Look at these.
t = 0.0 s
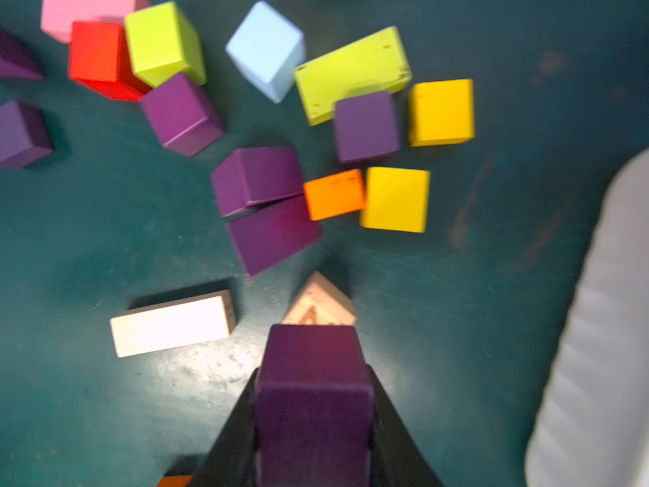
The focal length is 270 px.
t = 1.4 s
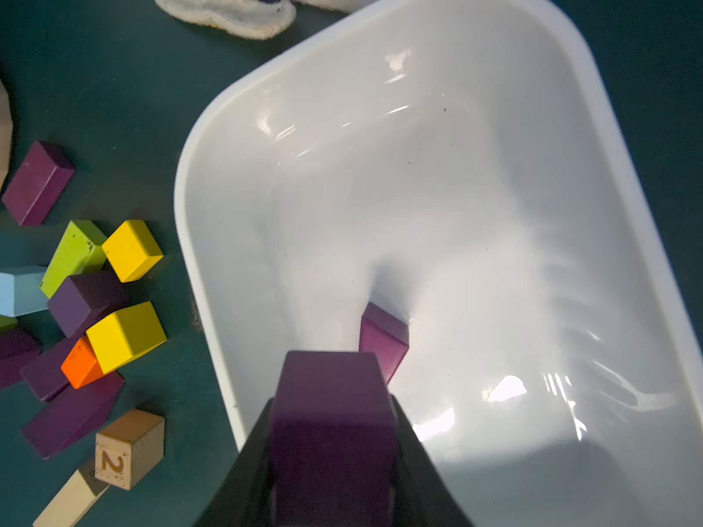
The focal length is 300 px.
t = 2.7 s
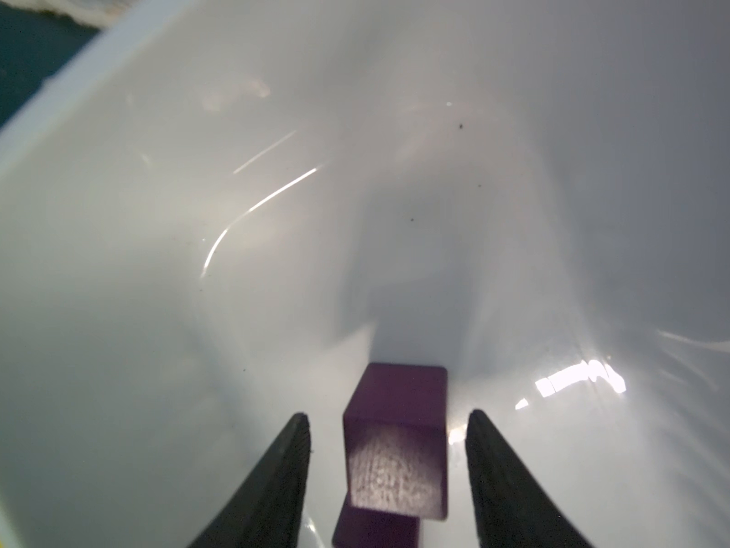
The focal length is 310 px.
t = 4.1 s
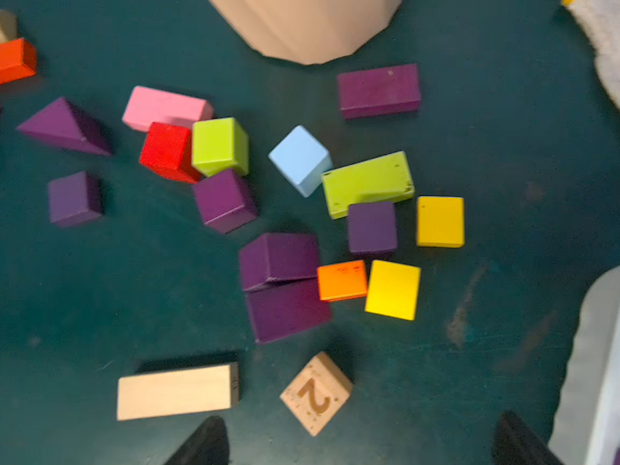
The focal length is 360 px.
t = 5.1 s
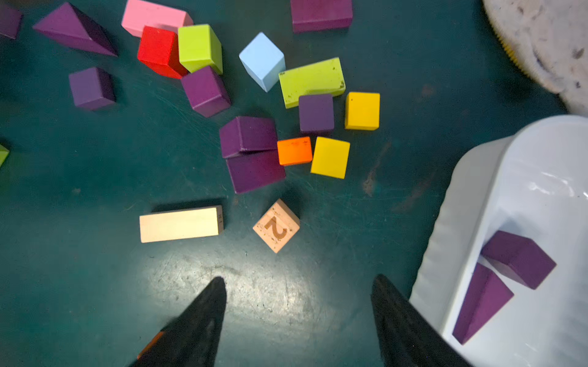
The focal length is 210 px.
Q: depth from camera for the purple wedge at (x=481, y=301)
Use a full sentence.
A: Seen from the camera, the purple wedge at (x=481, y=301) lies at a depth of 17.0 cm.
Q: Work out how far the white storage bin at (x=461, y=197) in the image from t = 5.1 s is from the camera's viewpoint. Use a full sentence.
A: The white storage bin at (x=461, y=197) in the image from t = 5.1 s is at a depth of 17.2 cm.
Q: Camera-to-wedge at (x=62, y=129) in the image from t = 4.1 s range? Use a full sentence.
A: Looking through the camera, the wedge at (x=62, y=129) in the image from t = 4.1 s is about 29.0 cm away.
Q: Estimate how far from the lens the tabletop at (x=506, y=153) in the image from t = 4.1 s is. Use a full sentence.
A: The camera depth at the tabletop at (x=506, y=153) in the image from t = 4.1 s is 25.1 cm.
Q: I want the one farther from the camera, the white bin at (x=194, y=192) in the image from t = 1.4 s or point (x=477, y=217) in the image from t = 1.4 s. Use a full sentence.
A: Out of the white bin at (x=194, y=192) in the image from t = 1.4 s and point (x=477, y=217) in the image from t = 1.4 s, the one further from the camera is point (x=477, y=217) in the image from t = 1.4 s.
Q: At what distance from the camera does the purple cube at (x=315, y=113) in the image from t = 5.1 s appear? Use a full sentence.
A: The purple cube at (x=315, y=113) in the image from t = 5.1 s sits 18.2 cm from the camera.
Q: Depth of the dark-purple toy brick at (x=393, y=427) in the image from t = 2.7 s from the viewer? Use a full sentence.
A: Measured from the camera, the dark-purple toy brick at (x=393, y=427) in the image from t = 2.7 s is 8.1 cm away.
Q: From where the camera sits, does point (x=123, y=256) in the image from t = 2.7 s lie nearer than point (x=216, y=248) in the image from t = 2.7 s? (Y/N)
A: Y
